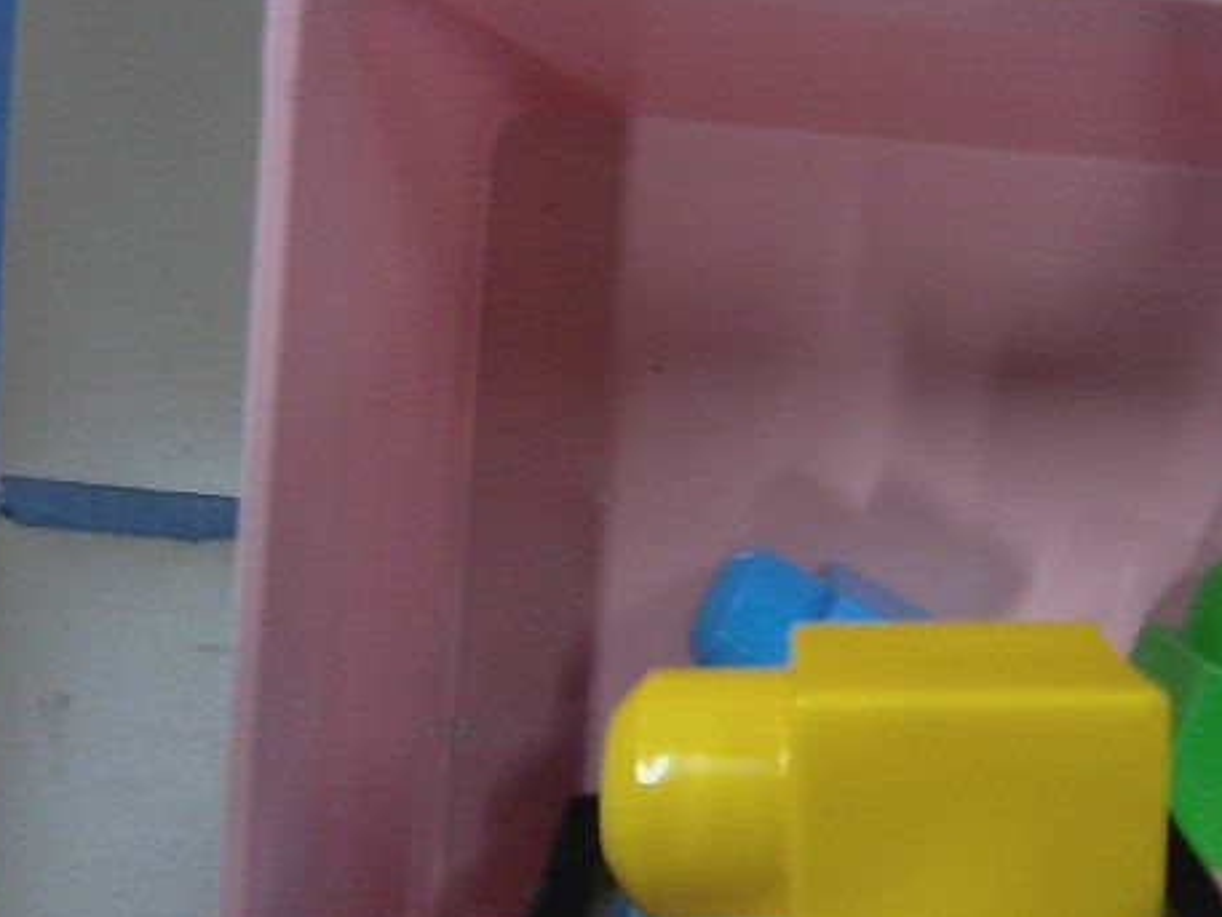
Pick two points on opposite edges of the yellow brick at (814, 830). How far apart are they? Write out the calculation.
Physical span ~ 6.2 cm
Opposite edges: (600, 830), (1167, 830)
Span in pixels = 1167 - 600 = 567 px
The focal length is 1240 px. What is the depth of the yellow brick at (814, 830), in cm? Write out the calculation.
Distance from the camera = focal length * physical span / span in pixels = 1240 * 6.2 / 567 = 13.6 cm
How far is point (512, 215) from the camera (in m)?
0.24
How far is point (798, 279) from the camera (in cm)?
25.0
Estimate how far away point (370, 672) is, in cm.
20.5
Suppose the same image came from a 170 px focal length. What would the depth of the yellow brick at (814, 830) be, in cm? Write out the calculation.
Distance from the camera = focal length * physical span / span in pixels = 170 * 6.2 / 567 = 1.9 cm
